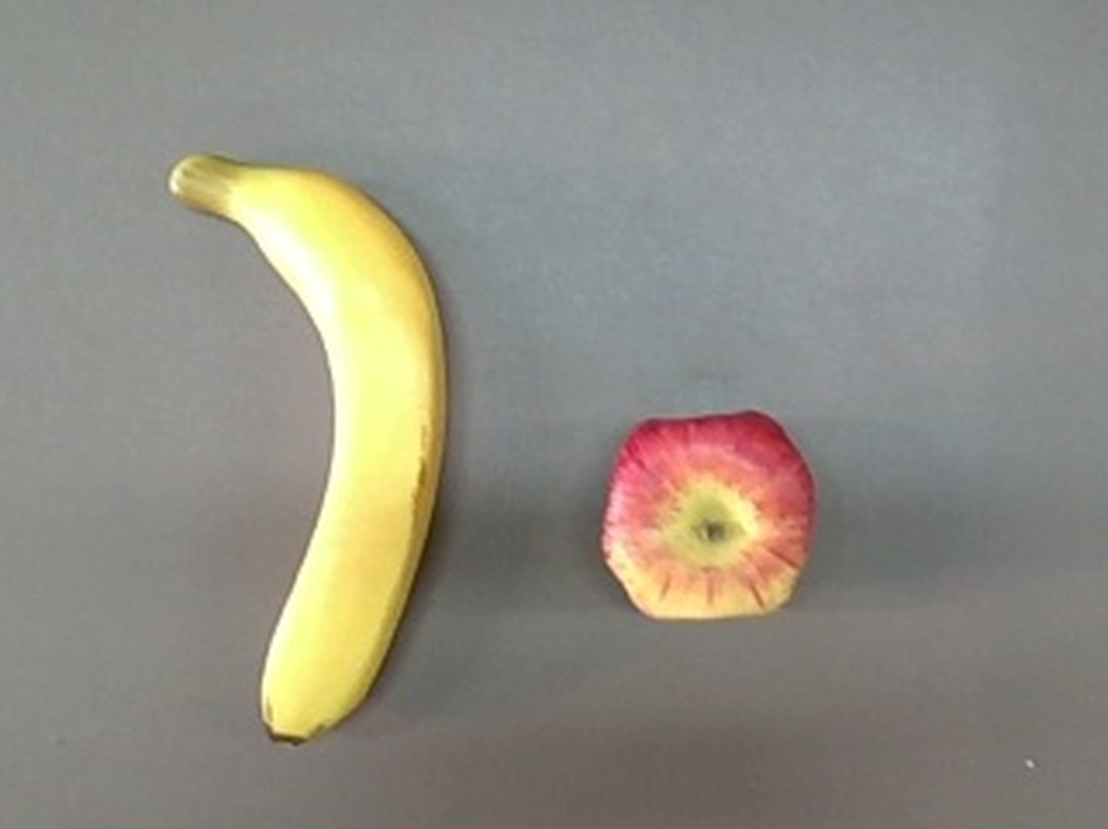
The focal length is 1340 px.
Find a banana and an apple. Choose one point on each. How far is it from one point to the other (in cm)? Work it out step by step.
Banana: at (336, 246), depth ≈ 41.0 cm
Apple: at (712, 495), depth ≈ 39.3 cm
Offset across the image ≈ 13.8 cm
Depth offset = 41.0 − 39.3 = 1.7 cm
Total distance = √(offset across the image² + depth offset²) = √(13.8² + 1.7²) = 13.9 cm
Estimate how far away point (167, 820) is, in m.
0.470
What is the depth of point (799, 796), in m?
0.468
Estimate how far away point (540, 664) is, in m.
0.461
